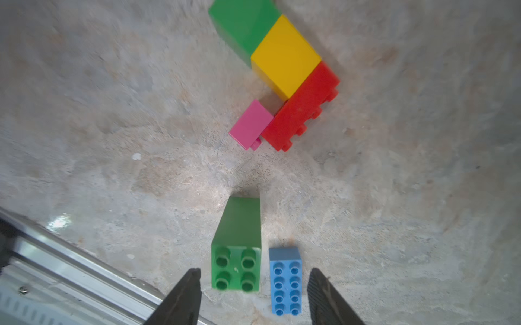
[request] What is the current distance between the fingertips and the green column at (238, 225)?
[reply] ~0.045 metres
